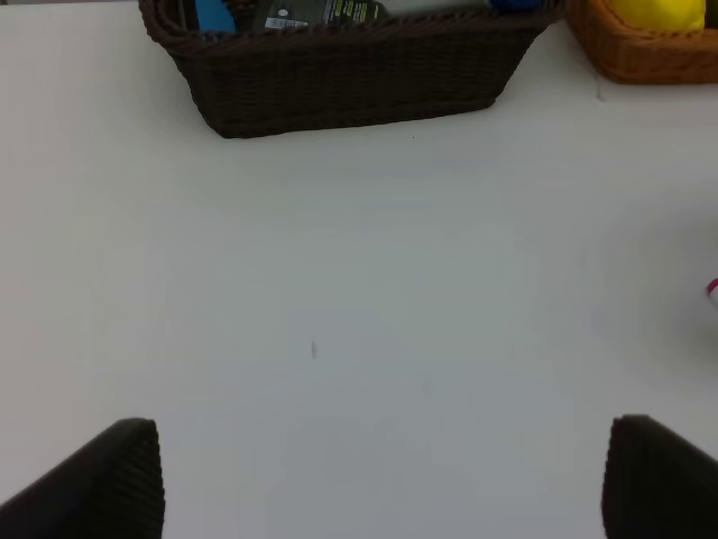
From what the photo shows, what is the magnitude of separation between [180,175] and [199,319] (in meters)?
0.130

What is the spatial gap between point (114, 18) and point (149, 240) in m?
0.263

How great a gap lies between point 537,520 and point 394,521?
0.079 metres

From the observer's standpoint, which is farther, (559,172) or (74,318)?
(559,172)

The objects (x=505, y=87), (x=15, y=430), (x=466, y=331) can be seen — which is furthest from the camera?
(x=505, y=87)

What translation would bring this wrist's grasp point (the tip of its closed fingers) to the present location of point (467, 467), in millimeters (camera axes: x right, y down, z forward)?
(55, 80, 265)

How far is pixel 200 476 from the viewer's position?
0.375 m

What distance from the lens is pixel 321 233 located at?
1.598ft

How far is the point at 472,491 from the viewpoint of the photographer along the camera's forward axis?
1.250 ft

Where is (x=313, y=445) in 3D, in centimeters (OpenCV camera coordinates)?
(-2.9, 9.8, 39.1)

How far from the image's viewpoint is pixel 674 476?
97mm

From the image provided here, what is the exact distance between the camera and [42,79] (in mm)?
562

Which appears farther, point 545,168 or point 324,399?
point 545,168

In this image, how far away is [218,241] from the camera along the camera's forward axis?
475 mm

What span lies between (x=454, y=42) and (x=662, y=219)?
0.674 ft

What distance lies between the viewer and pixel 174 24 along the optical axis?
44.8 cm

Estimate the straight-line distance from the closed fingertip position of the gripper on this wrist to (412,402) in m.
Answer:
0.292

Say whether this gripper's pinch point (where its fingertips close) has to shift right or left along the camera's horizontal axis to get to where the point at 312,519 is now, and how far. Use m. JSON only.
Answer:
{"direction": "left", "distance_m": 0.031}

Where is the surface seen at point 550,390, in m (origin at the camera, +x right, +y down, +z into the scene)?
(0.115, 0.072, 0.423)

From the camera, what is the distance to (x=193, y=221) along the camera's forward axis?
0.485m

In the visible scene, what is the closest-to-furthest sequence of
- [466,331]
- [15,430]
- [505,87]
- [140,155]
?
1. [15,430]
2. [466,331]
3. [140,155]
4. [505,87]

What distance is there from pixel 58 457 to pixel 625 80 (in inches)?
21.14

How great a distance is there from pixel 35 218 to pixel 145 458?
41.4cm

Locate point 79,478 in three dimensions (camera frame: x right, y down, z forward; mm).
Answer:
(-40, 29, 97)

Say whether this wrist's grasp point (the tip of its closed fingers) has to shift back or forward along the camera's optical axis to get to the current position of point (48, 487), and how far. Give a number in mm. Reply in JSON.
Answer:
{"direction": "back", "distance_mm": 29}

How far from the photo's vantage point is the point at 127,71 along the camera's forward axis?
575 millimetres

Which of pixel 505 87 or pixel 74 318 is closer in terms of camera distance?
pixel 74 318
